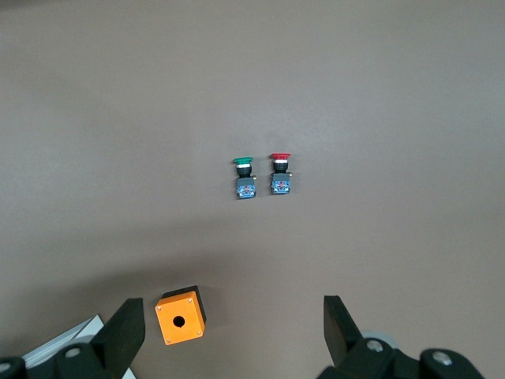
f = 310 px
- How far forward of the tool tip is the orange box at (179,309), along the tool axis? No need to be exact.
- 38 centimeters
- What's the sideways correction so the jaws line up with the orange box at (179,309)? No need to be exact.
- 12 centimeters to the left
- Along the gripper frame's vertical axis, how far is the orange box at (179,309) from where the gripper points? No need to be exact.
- 21 centimeters down
